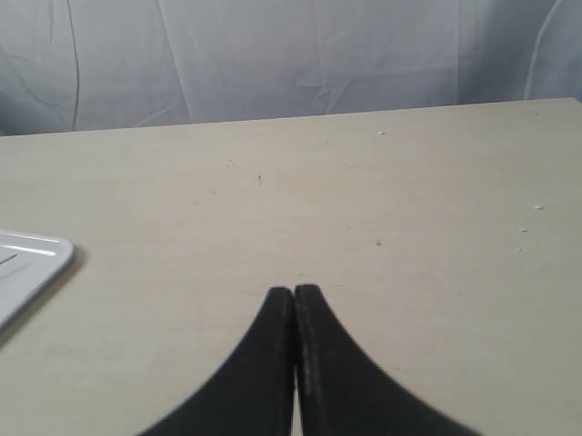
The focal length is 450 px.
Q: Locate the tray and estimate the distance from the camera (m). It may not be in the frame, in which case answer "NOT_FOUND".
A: (42, 259), 0.44 m
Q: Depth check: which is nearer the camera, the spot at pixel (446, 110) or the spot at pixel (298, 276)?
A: The spot at pixel (298, 276).
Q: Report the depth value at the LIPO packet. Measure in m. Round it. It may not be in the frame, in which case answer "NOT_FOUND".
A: NOT_FOUND
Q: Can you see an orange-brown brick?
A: No.
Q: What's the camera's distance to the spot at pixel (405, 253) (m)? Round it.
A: 0.40 m.
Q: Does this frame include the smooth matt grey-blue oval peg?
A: No.
